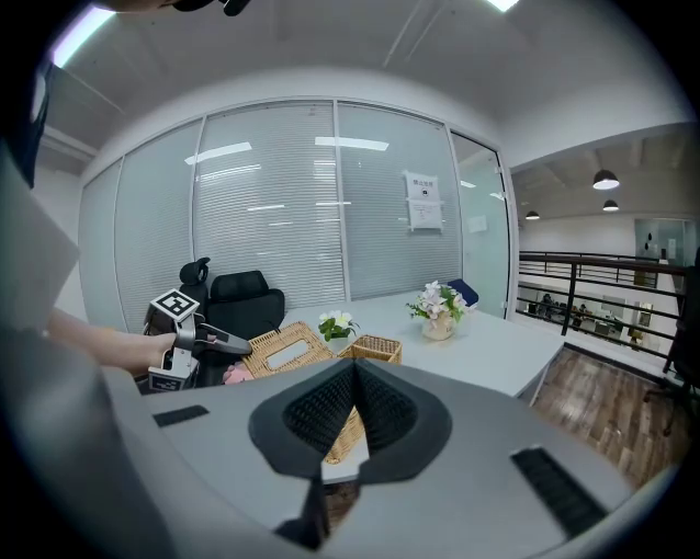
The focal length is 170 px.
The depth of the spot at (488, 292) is 1531 millimetres.
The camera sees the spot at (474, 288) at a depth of 1454 millimetres.
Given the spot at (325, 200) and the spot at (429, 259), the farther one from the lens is the spot at (429, 259).
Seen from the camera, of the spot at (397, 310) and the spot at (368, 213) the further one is the spot at (368, 213).
